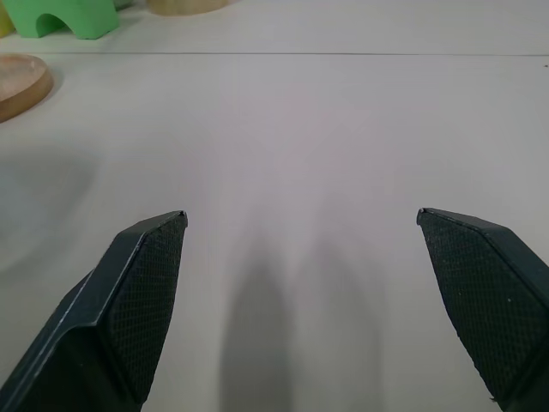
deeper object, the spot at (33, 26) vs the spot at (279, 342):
the spot at (33, 26)
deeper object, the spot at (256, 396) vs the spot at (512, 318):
the spot at (256, 396)
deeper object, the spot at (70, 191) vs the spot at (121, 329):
the spot at (70, 191)
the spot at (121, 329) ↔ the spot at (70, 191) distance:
15.9 cm
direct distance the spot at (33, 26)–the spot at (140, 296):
44.8 cm
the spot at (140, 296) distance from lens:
6.7 cm
